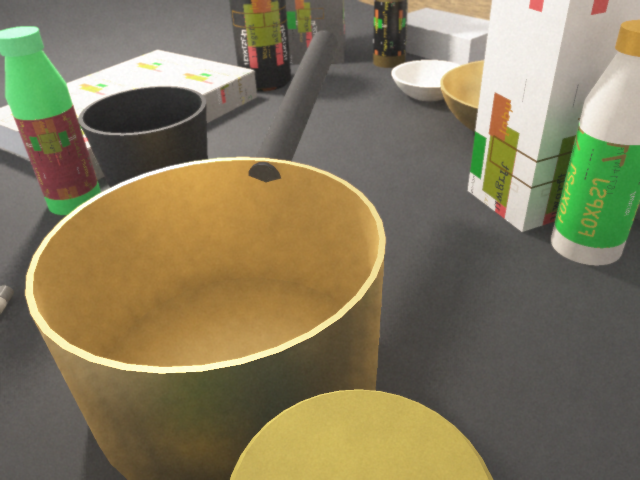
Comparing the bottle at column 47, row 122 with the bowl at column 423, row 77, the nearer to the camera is the bottle.
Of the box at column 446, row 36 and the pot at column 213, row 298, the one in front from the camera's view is the pot.
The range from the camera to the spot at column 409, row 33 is 0.77 meters.
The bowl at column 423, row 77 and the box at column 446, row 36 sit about 0.09 meters from each other.
